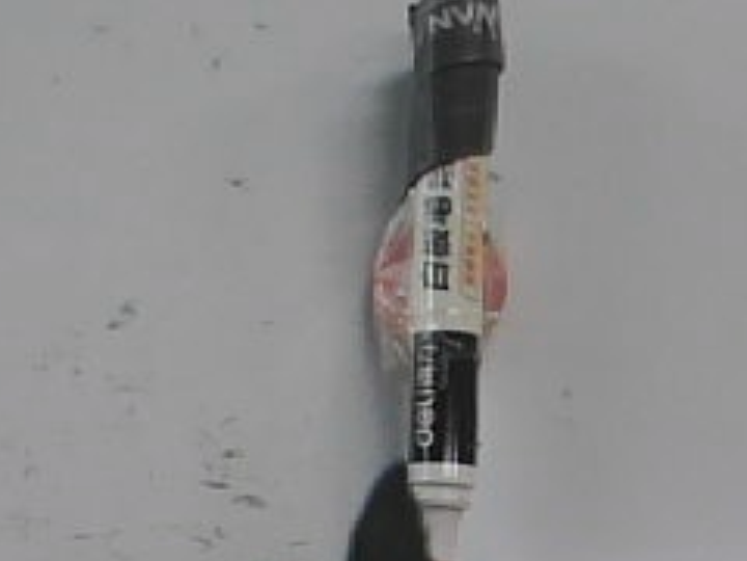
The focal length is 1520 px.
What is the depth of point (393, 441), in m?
0.337
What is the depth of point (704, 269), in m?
0.347
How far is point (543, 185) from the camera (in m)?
0.351
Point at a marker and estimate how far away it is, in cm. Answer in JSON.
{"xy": [443, 285], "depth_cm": 32.0}
